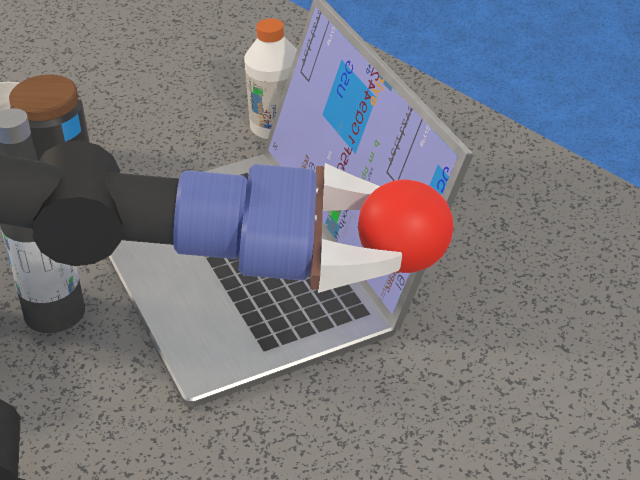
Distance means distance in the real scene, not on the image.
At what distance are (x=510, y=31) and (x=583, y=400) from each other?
79.40 inches

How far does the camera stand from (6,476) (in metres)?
0.952

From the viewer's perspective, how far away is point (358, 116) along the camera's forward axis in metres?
1.260

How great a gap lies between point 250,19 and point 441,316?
2.010 ft

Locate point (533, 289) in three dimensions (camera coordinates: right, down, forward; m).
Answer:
(0.210, 0.049, 1.257)

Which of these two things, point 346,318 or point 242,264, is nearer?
point 242,264

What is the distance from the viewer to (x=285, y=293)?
1.247 metres

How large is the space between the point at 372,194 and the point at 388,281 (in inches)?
13.14

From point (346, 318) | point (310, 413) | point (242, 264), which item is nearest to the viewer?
point (242, 264)

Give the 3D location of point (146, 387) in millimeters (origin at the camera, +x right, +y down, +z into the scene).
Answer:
(-160, 136, 1174)

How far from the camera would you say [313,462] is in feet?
3.605

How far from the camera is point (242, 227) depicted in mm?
854

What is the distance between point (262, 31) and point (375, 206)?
57.0 centimetres

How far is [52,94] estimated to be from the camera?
1.372 meters

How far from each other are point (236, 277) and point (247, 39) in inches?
18.68

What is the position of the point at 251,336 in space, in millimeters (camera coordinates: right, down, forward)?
(-65, 91, 1204)

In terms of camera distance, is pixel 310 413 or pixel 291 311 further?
pixel 291 311

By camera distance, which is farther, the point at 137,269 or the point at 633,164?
the point at 633,164

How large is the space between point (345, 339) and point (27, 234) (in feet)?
1.010

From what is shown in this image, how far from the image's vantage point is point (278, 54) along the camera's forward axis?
140.8 centimetres

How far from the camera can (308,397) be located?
3.797 ft

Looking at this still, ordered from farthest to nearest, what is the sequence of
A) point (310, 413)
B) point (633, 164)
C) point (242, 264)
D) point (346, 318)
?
point (633, 164)
point (346, 318)
point (310, 413)
point (242, 264)

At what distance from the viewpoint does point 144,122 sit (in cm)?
150.4
